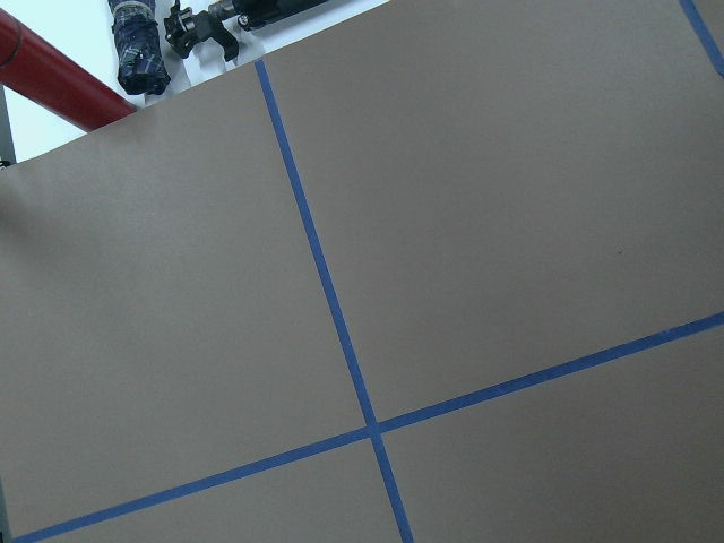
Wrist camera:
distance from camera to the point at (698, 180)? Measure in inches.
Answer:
around 18.0 inches
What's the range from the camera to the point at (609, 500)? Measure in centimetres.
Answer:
around 43.8 centimetres
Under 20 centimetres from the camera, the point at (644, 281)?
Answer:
no
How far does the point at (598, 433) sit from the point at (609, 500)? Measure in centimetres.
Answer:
around 5.4 centimetres
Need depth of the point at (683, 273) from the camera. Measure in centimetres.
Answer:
around 45.0 centimetres
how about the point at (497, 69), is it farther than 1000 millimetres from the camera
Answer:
no
